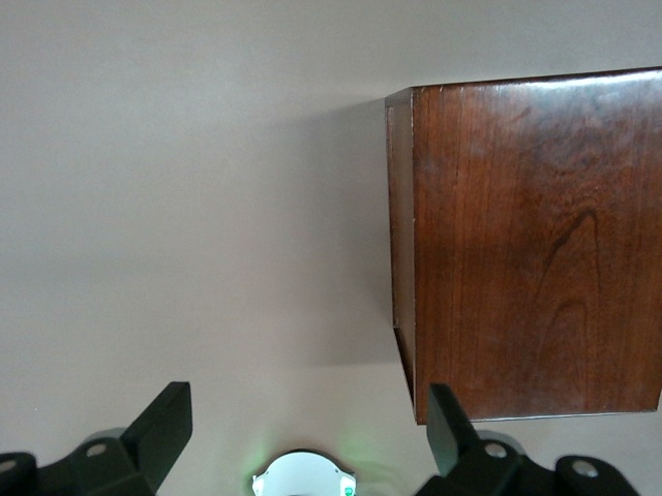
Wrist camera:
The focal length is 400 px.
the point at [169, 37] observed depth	51.2 centimeters.
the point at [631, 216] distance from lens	35.9 centimeters.
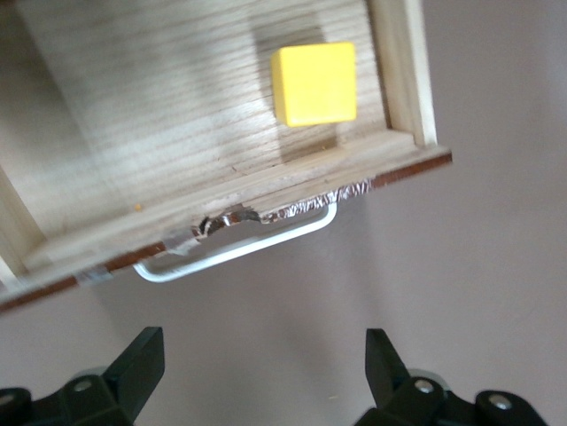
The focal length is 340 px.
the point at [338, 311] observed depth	47.3 centimeters.
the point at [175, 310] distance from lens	43.5 centimeters.
